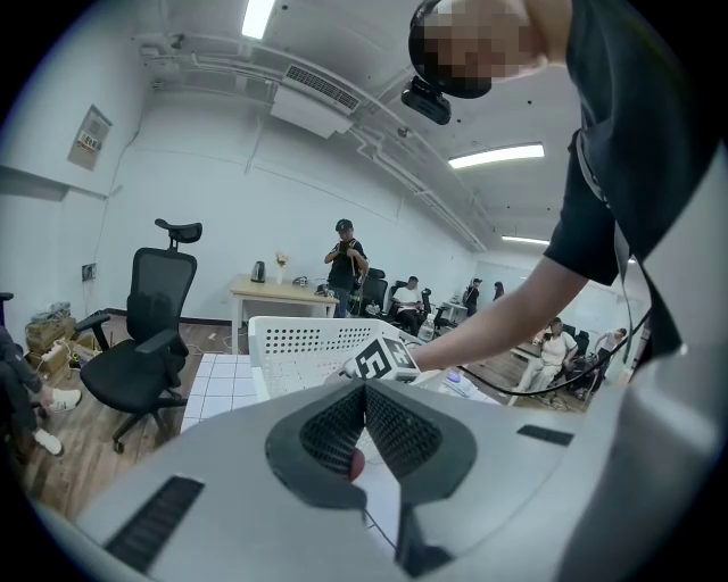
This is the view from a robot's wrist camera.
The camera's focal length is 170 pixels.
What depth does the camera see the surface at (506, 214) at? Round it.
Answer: 3.6 m
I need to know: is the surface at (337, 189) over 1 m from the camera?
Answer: yes
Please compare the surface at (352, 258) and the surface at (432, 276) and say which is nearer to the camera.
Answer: the surface at (352, 258)
